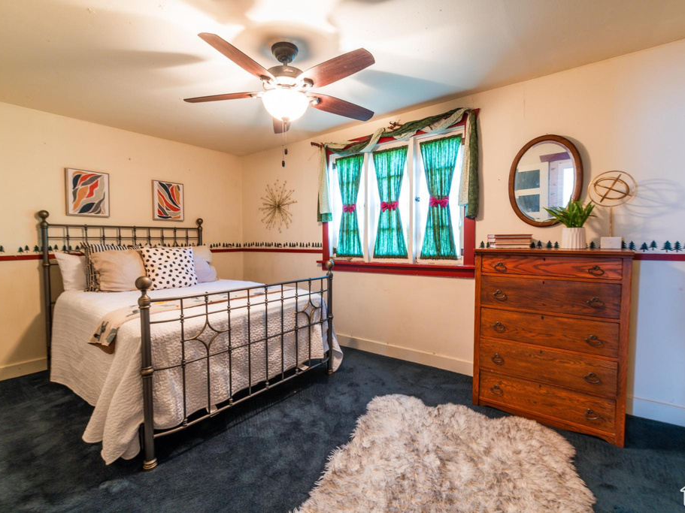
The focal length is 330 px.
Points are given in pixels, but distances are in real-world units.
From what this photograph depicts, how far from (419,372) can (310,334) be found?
3.33ft

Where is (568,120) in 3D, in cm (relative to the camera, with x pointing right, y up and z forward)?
(158, 96, 240)

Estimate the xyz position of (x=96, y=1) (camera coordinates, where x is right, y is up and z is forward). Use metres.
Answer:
(-1.22, 1.26, 1.57)

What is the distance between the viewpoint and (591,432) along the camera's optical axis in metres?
1.97

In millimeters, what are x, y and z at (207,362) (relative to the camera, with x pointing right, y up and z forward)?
(-818, -637, 1944)

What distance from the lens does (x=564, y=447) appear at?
73.6 inches

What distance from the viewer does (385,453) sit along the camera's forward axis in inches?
70.7

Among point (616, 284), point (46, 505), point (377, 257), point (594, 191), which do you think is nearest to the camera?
point (46, 505)

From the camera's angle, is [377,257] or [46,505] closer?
[46,505]

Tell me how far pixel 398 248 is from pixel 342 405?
154 centimetres

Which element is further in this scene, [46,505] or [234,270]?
[234,270]

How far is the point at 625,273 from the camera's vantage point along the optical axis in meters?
1.87

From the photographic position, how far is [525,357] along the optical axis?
2.14m

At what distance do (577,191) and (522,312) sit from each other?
0.95 metres

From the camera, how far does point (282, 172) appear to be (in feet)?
13.1

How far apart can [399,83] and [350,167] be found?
1080 mm

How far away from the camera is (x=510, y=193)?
259 cm

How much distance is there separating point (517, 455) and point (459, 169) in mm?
2108

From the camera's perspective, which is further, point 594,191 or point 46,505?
point 594,191

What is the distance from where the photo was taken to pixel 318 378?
2.74 m

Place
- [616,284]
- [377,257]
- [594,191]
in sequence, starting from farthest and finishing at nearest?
[377,257] > [594,191] > [616,284]

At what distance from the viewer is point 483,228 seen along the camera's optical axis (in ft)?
9.03

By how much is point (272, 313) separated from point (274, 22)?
1784 mm
